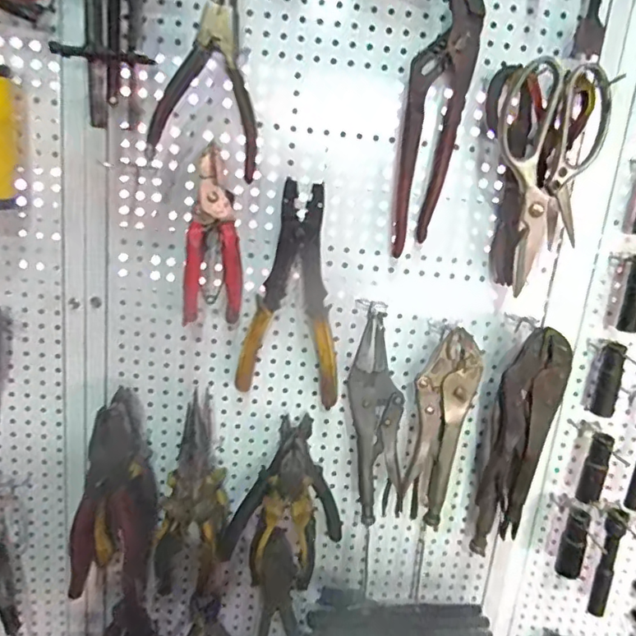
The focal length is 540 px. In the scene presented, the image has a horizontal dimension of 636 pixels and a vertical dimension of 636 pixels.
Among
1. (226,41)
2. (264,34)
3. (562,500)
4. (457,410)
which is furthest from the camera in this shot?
(562,500)

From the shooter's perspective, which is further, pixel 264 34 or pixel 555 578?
pixel 555 578

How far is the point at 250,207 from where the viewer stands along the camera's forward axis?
538 mm

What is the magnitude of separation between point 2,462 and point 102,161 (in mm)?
359

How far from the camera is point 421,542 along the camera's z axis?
0.656m

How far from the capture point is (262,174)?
52.9cm

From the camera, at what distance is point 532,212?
0.474m

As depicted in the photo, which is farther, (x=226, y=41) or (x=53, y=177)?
(x=53, y=177)

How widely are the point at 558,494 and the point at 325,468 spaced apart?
0.912ft

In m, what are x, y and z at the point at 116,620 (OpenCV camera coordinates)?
(-0.244, 0.366, 0.680)

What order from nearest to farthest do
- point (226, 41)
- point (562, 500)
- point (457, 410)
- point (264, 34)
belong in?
point (226, 41) → point (264, 34) → point (457, 410) → point (562, 500)

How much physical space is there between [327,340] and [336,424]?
116 millimetres

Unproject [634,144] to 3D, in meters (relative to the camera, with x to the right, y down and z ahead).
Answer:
(0.316, -0.174, 0.518)

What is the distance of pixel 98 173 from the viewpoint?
1.718 ft

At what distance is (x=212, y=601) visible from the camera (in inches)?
26.03

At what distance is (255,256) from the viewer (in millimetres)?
550

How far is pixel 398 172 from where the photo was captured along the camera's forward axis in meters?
0.524

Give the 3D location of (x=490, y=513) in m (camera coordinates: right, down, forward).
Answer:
(0.187, 0.212, 0.588)

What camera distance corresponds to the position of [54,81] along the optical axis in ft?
1.628

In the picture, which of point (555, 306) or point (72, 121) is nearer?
point (72, 121)

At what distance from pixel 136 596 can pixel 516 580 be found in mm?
466

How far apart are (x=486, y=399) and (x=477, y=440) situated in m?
0.051

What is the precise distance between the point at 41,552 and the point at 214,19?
24.38 inches
